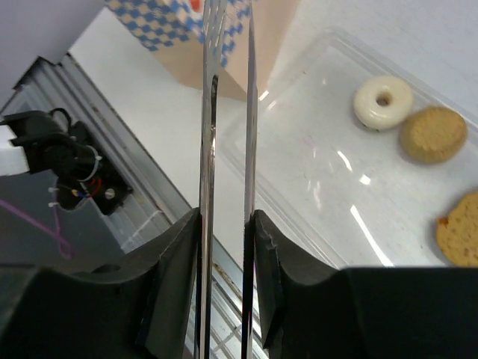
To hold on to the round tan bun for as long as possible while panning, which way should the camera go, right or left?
Right.
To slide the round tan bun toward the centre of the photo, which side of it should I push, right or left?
Right.
